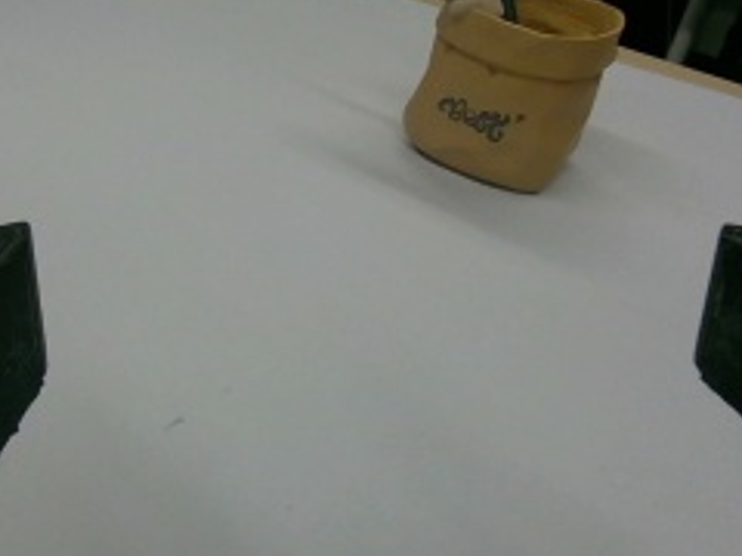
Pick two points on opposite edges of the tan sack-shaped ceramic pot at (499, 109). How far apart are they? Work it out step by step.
Real size: about 7.3 cm
Edge pixels: (433, 45), (590, 112)
Apparent size = sqrt((590 - 433)^2 + (112 - 45)^2) = 171 px
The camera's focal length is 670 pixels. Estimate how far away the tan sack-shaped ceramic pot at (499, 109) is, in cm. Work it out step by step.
Depth = focal length * real size / apparent size = 670 * 7.3 / 171 = 28.6 cm
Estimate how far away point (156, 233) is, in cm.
27.0
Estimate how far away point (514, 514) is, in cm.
18.3
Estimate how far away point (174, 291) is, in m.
0.243
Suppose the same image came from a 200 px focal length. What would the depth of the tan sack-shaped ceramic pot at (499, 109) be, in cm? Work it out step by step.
Depth = focal length * real size / apparent size = 200 * 7.3 / 171 = 8.5 cm
